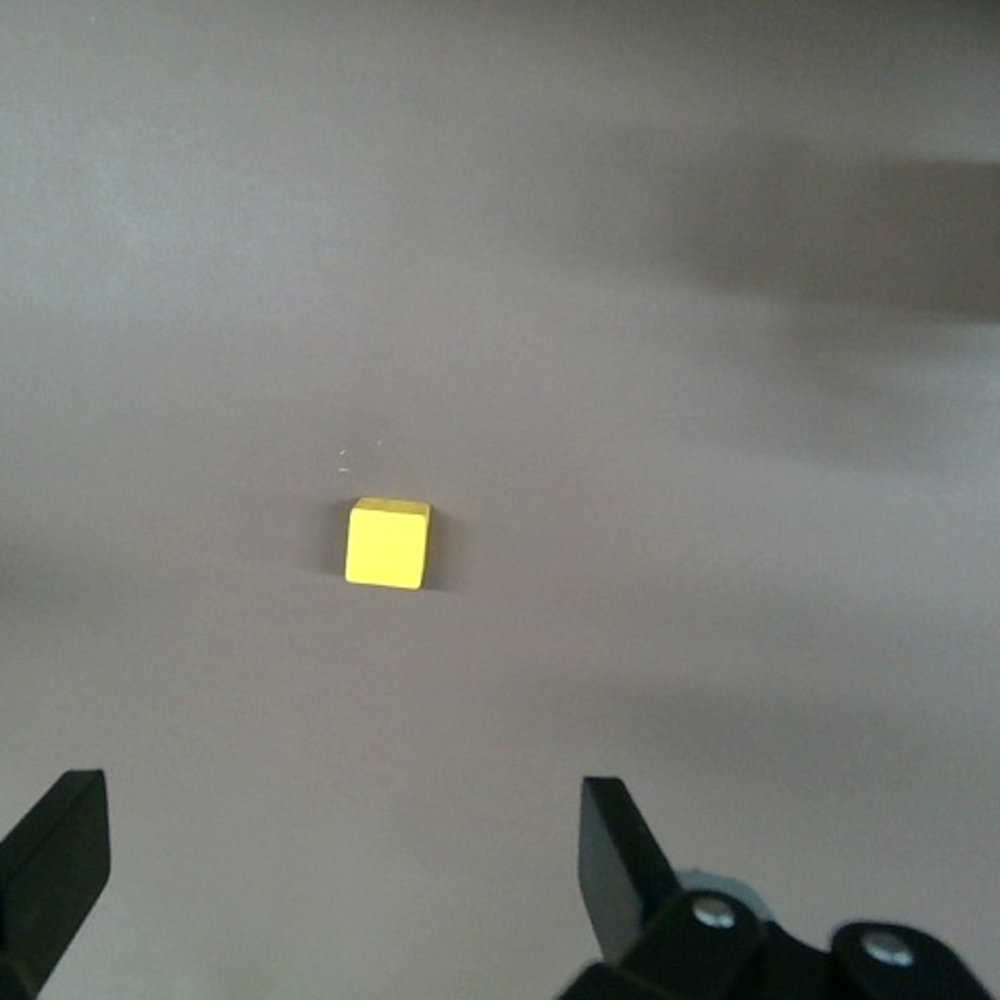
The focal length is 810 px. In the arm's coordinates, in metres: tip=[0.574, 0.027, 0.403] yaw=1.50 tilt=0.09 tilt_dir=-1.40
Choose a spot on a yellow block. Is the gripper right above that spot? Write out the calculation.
Yellow block: at (390, 542)
Going straight down, the gripper lands at: (435, 507)
Offset right in the image ≈ -0.027 m
Offset up in the image ≈ -0.015 m
Image right, in the arm's axes = (cos(yaw), sin(yaw)) = (cos(1.50), sin(1.50)) = (0.071, 0.997)
Image up, in the arm's axes = (-sin(yaw), cos(yaw)) = (-0.997, 0.071)
Move = offset right × image right + offset up × image up = -0.027 × (0.071, 0.997) + (-0.015) × (-0.997, 0.071) = (0.013, -0.028) m
New position = tip + move = (0.574, 0.027) + (0.013, -0.028) = (0.587, -0.001) m
Length of the move = √(0.013² + (-0.028)²) = 0.031 m
Lined up (within 0.02 m)? 0.031 ≥ 0.02, so no
